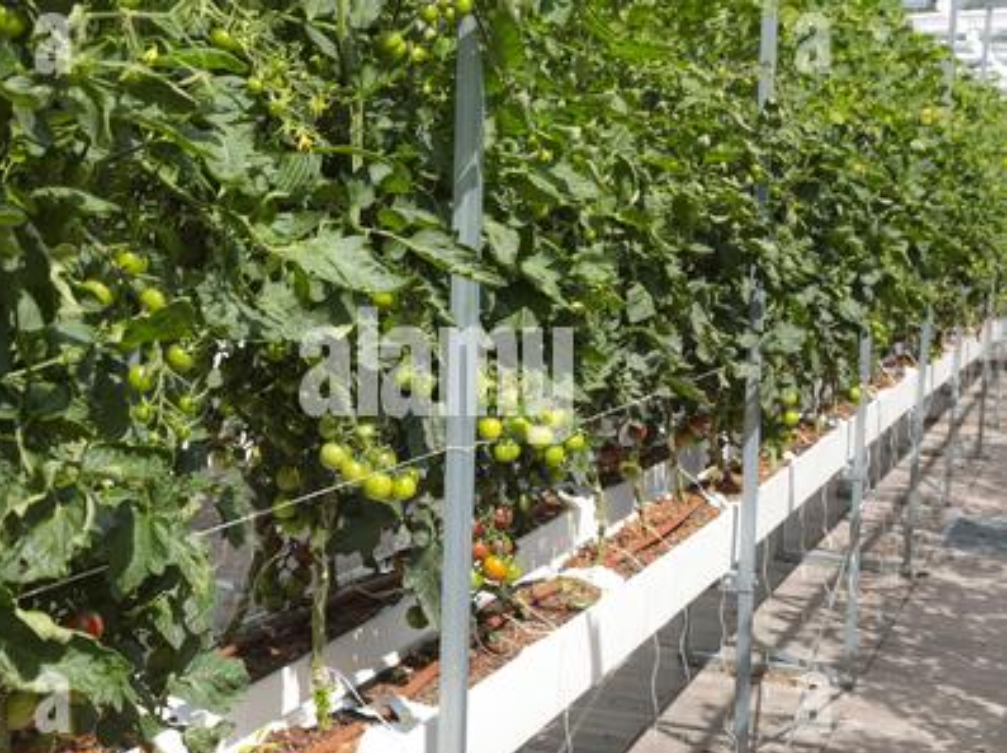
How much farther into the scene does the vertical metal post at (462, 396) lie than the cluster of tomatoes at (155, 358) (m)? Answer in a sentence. The depth gap between the cluster of tomatoes at (155, 358) and the farther vertical metal post at (462, 396) is 0.56 m.
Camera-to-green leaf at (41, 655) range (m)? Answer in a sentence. Measured from the camera, the green leaf at (41, 655) is 2.50 m away.
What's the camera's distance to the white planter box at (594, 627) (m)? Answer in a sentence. From the lens, the white planter box at (594, 627) is about 4.33 m away.
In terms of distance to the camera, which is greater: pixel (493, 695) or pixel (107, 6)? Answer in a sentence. Of pixel (493, 695) and pixel (107, 6), the one with the larger depth is pixel (493, 695).
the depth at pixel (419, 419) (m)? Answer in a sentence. The distance between the lens and pixel (419, 419) is 3.62 m.
